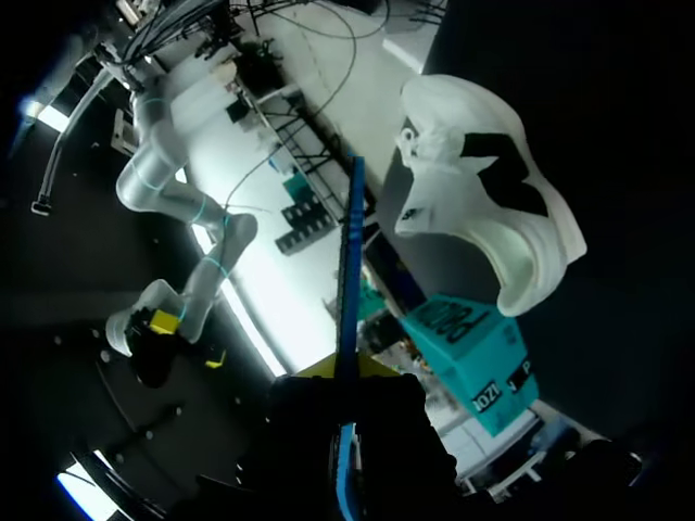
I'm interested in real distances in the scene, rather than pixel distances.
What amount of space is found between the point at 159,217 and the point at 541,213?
4.368m

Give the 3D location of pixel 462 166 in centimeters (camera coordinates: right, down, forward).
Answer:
(10.4, -9.1, 17.8)

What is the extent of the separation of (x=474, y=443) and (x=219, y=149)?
19.559 feet

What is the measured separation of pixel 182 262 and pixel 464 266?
3730 millimetres

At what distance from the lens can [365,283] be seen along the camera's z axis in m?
2.875

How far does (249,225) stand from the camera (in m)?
0.703

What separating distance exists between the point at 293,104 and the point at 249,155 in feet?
3.851

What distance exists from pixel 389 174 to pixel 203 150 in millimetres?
4276

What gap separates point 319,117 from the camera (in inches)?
116.26

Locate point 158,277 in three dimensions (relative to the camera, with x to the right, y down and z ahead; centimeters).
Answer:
(-285.5, 16.5, 256.5)

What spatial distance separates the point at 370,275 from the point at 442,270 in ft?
6.543

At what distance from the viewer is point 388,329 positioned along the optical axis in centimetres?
270.9

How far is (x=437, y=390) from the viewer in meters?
2.897

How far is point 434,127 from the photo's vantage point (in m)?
0.191

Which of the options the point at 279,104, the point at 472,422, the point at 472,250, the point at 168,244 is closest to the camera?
the point at 472,250

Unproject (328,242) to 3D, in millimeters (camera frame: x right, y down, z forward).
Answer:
(-278, -331, 3187)

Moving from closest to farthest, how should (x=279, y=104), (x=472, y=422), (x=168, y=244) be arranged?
(x=472, y=422)
(x=168, y=244)
(x=279, y=104)

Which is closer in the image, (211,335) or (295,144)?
(211,335)

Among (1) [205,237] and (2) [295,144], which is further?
(2) [295,144]

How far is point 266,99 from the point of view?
2869 millimetres

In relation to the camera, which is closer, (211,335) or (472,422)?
(472,422)

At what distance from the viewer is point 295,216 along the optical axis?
2.808 meters

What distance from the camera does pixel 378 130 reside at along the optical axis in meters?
1.908
